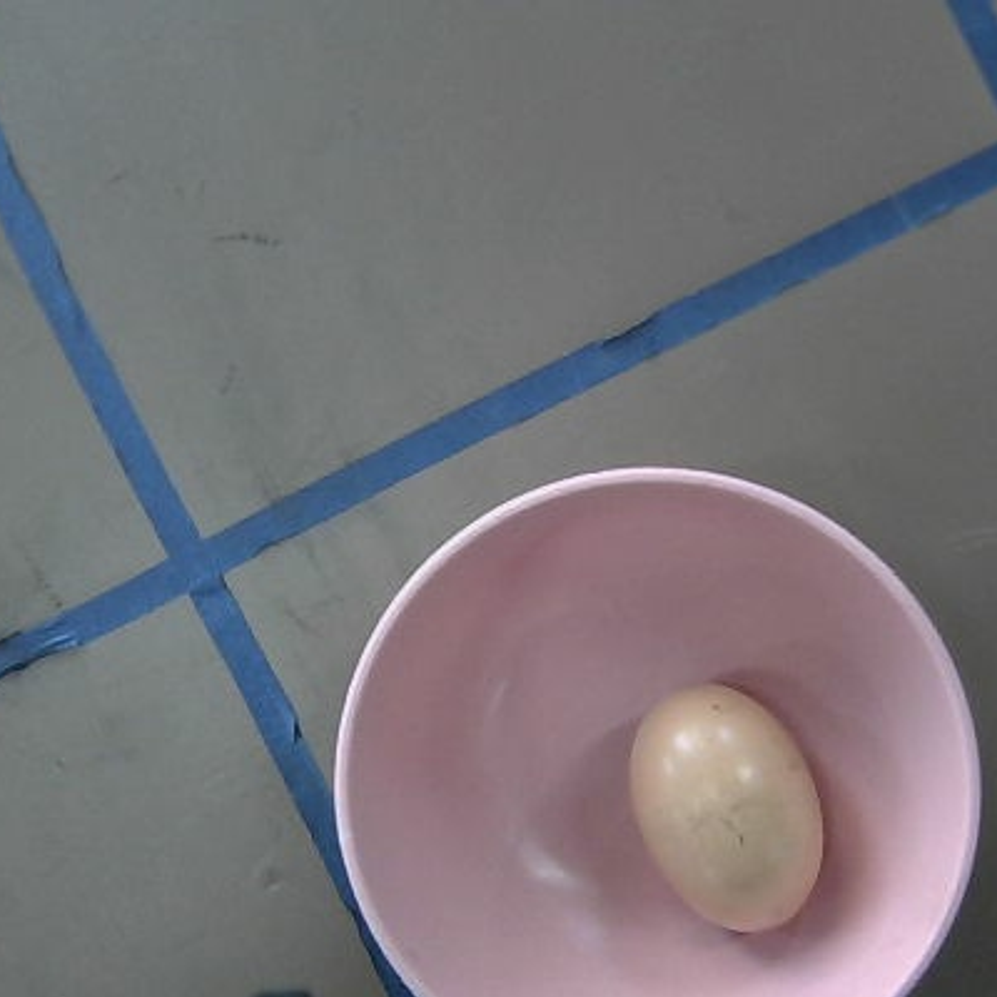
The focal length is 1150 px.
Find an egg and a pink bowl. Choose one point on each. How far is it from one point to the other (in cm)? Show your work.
Egg: pixel (726, 803), depth: about 25.7 cm
Pink bowl: pixel (616, 586), depth: about 28.6 cm
Difference in the image plane: about 5.4 cm
Depth difference = 28.6 - 25.7 = 2.9 cm
Straight-line distance = sqrt(difference in the image plane^2 + depth difference^2) = sqrt(5.4^2 + 2.9^2) = 6.1 cm
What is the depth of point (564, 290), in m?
0.294
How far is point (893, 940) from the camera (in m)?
0.249
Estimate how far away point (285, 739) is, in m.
0.303
